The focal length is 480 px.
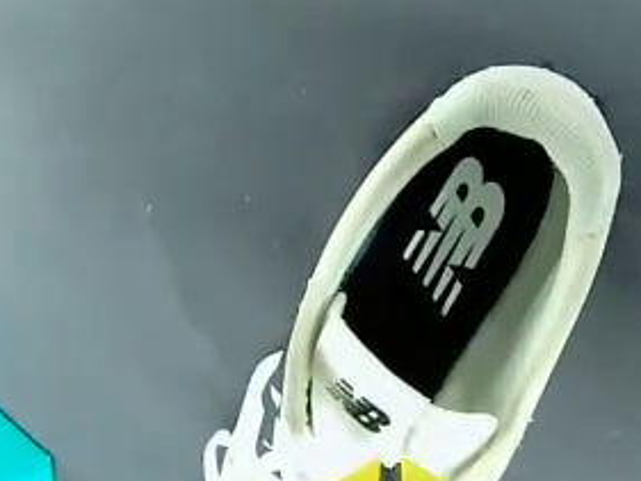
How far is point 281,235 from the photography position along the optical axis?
237 millimetres

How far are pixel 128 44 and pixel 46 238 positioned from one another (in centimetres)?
13.7

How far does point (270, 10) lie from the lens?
0.23 metres

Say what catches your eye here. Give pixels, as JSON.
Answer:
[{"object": "tongue", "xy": [356, 406]}]

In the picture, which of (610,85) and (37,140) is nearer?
(610,85)

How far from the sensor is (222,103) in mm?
244

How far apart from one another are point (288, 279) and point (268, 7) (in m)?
0.14

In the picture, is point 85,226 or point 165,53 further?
point 85,226

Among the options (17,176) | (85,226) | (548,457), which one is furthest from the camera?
(17,176)

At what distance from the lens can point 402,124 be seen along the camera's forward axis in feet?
0.71

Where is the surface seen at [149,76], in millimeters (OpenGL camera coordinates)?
(-102, 96, -258)

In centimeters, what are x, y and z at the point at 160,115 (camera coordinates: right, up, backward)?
(-9.1, 7.1, -25.6)

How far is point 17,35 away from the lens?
300 mm

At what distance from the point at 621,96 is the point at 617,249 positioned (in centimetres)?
7.2

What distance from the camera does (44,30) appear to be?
288 millimetres

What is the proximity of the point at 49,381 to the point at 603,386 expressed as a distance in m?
0.35

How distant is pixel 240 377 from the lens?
0.25m

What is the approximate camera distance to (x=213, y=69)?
0.24 metres
